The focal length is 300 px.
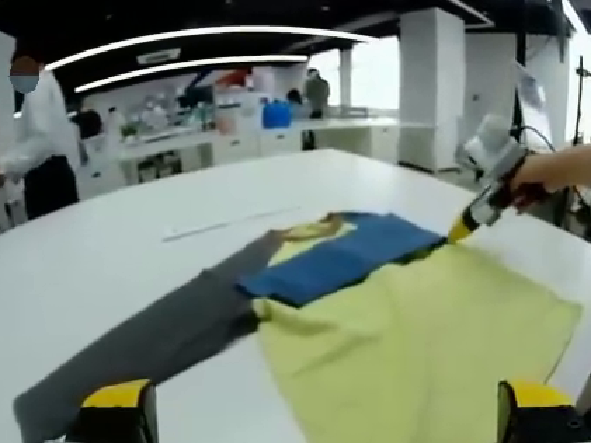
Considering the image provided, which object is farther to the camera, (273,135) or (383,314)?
(273,135)

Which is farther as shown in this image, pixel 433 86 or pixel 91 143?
pixel 433 86

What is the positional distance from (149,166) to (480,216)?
5109 millimetres

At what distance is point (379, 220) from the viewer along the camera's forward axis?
20.36 inches

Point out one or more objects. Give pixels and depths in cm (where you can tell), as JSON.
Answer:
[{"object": "brown collar", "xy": [309, 230], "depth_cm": 49.1}, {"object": "white table", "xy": [32, 282]}, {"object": "grey template", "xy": [145, 344], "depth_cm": 26.8}, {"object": "garment", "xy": [412, 351], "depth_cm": 24.0}]

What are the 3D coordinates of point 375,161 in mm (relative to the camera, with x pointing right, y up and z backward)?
(278, 216, -1020)

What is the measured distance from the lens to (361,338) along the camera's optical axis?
0.261 meters

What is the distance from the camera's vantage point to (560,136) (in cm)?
296.5

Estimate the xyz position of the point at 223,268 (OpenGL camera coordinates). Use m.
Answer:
(-0.099, -0.063, -0.401)

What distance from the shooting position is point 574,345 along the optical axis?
0.196m

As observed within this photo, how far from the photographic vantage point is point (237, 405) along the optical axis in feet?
0.664

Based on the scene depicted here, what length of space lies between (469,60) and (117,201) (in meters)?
5.421

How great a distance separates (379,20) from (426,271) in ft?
17.913

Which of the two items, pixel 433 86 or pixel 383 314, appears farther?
pixel 433 86

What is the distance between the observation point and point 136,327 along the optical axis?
294 mm

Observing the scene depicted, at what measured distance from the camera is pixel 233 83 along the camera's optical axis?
5992mm

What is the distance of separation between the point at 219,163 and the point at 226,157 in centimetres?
7.4

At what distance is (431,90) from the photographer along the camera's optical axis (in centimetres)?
381.1
